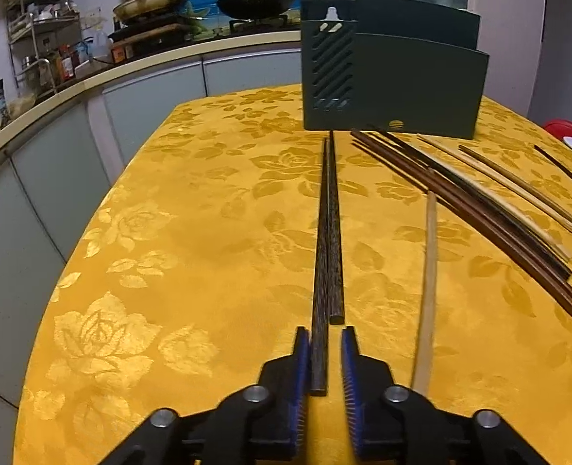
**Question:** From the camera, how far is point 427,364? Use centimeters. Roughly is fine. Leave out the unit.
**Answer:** 11

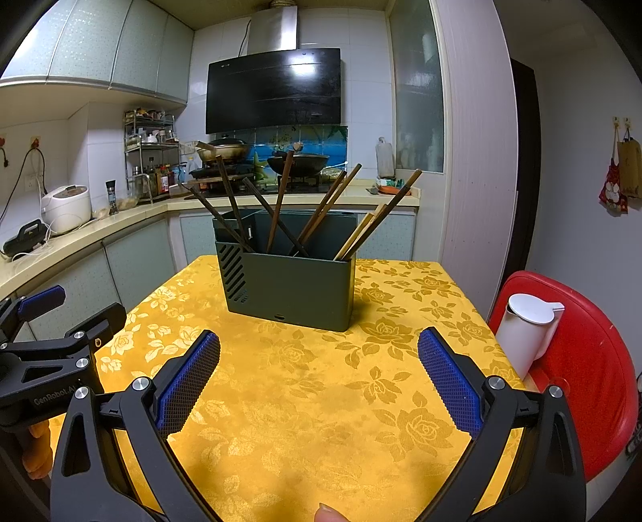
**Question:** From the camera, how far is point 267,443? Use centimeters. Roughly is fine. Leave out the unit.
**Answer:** 19

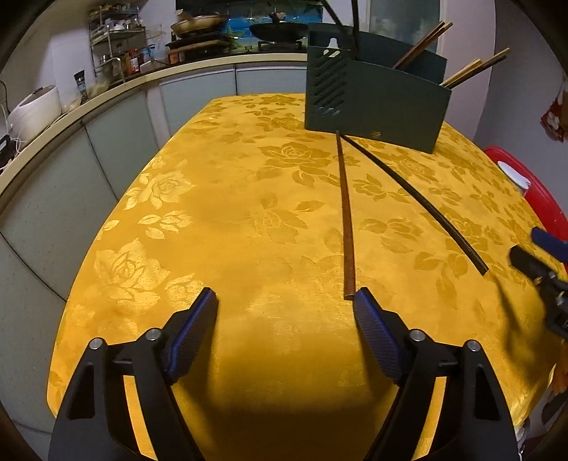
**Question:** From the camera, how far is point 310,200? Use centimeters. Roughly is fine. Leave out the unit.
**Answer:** 18

